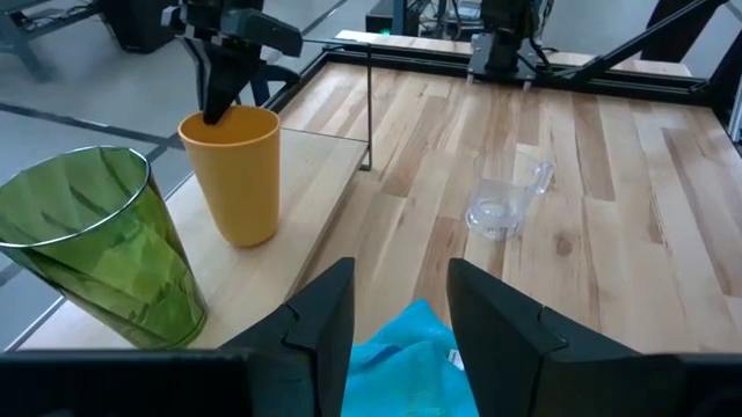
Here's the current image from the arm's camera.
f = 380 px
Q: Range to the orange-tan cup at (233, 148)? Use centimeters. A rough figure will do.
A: approximately 30 centimeters
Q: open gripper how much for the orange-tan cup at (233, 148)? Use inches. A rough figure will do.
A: approximately 3 inches
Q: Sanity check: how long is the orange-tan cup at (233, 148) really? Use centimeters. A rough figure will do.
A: approximately 13 centimeters
